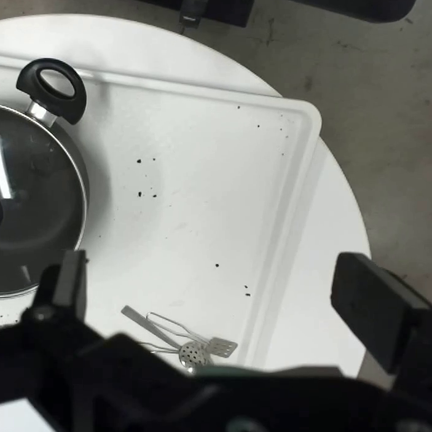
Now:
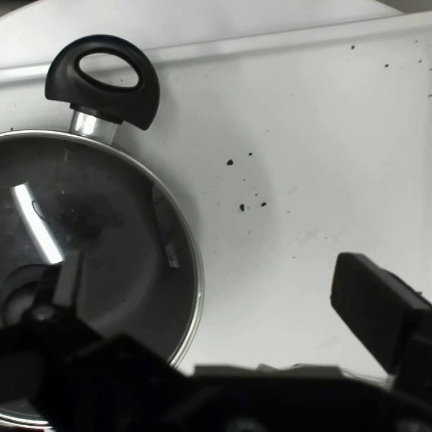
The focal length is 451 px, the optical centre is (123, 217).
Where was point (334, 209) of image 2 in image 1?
[202, 213]
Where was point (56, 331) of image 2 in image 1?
on the gripper
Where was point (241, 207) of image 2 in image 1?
[139, 193]
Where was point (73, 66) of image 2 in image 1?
[36, 74]
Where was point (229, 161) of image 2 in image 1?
[138, 160]
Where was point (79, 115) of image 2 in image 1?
[34, 104]
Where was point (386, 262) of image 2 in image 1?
[229, 259]
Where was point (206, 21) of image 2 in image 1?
[144, 61]
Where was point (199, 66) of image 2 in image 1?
[132, 90]
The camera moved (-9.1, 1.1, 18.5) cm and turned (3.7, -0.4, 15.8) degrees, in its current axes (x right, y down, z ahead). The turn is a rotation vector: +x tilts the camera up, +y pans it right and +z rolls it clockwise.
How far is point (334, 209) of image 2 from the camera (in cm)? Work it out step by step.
Match in image 1: (202, 213)
Lens distortion: small
Corrected for the turn = (202, 213) rotated by (-3.7, 0.4, -15.8) degrees = (205, 220)
Shift in x = 205 - 334 = -129 px
Pixels from centre = 205 - 123 = 82 px
Depth = (focal length * move right - pixels from centre * move ahead) / shift = (451 * (-9.1) - 82 * 18.5) / (-129) = (-4104.1 - 1517) / (-129) = -5621.1 / (-129) = 43.6 cm
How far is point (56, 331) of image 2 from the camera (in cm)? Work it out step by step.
Match in image 1: it moves with the camera, so can't triangulate
Depth by eye ≈ 10.9 cm
